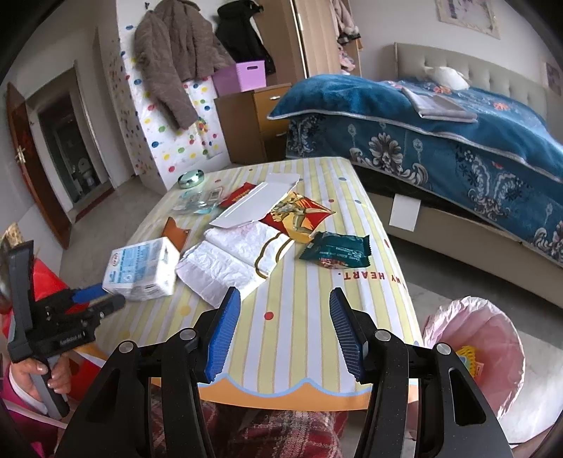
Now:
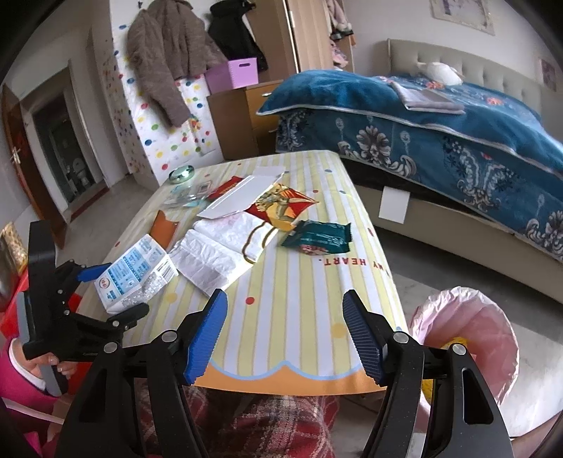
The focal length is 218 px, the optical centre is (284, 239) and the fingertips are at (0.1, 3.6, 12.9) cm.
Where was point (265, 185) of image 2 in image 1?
[280, 193]
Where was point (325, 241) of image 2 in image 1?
[345, 254]
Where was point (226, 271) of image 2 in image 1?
[238, 287]
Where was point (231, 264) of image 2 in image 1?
[243, 280]
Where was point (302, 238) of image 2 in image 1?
[321, 252]
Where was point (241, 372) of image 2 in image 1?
[261, 390]
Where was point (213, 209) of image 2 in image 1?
[225, 217]
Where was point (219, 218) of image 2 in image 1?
[233, 227]
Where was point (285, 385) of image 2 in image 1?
[307, 402]
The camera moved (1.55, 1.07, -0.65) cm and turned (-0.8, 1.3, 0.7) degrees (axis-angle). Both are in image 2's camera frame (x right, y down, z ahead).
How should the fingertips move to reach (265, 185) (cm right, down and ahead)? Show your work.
Match in image 1: (280, 193)
Lens distortion: small
With the camera's turn undone = (280, 193) rotated by (0.8, -1.3, -0.7) degrees = (274, 190)
Parallax in x = 274 - 265 = 9 px, too small to triangulate
Depth by eye ≈ 35.1 cm
Right of the camera ≈ -3.0 cm
Down from the camera ≈ -8.9 cm
From the fingertips = (right, down, depth) - fingertips = (-3.0, -8.9, 35.1) - (0.1, 3.6, 12.9) = (-3.1, -12.5, 22.2) cm
Between the fingers? no
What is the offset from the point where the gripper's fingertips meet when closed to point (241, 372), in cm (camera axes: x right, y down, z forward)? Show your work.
Match in image 1: (261, 390)
Lens distortion: too large to triangulate
Depth by eye ≈ 15.7 cm
Right of the camera ≈ -3.6 cm
Down from the camera ≈ 11.2 cm
From the fingertips = (right, down, depth) - fingertips = (-3.6, 11.2, 15.7) - (0.1, 3.6, 12.9) = (-3.7, 7.6, 2.8) cm
Between the fingers? no
